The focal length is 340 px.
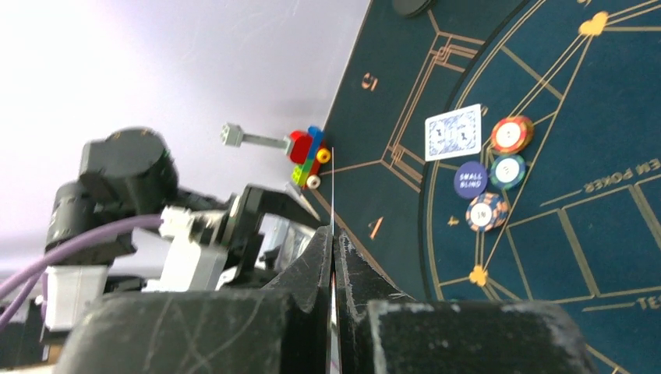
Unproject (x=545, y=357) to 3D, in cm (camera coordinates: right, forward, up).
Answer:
(1.9, 3.1, -1.5)

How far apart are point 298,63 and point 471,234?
0.49 meters

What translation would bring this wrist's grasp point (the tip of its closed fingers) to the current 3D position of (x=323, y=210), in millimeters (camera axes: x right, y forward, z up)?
(-28, 581, -15)

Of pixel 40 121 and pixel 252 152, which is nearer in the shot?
pixel 40 121

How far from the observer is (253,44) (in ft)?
2.13

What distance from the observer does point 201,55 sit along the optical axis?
0.62 meters

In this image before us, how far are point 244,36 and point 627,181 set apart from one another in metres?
0.62

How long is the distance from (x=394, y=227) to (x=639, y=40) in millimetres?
362

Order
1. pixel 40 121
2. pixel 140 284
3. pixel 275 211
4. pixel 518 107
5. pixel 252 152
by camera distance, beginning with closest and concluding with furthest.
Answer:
pixel 275 211 < pixel 518 107 < pixel 140 284 < pixel 40 121 < pixel 252 152

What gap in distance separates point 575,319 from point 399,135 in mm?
342

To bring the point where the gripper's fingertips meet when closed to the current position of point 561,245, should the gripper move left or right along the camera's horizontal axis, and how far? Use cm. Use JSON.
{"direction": "right", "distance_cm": 23.3}

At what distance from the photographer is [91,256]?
33.5 centimetres

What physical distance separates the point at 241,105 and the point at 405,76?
34.4 cm

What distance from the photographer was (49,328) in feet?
1.43

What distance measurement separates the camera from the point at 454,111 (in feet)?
1.53

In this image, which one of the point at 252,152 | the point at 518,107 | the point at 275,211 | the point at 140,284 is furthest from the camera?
the point at 252,152

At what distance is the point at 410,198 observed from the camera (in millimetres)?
524

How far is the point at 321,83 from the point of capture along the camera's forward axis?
75.4 centimetres

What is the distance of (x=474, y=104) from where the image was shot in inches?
17.44

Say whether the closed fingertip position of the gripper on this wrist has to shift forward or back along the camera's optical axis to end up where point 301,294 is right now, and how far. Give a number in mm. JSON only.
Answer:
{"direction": "back", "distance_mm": 73}

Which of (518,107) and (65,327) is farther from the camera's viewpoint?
(65,327)

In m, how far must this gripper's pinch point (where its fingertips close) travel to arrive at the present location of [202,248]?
0.14

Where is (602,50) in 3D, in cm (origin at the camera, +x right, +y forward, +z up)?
(26.1, 32.9, 13.9)

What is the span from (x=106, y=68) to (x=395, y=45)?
1.625 ft

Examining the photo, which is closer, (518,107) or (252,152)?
(518,107)

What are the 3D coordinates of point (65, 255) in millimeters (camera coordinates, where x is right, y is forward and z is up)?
(-249, 306, -59)

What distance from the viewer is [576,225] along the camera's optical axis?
33.4cm
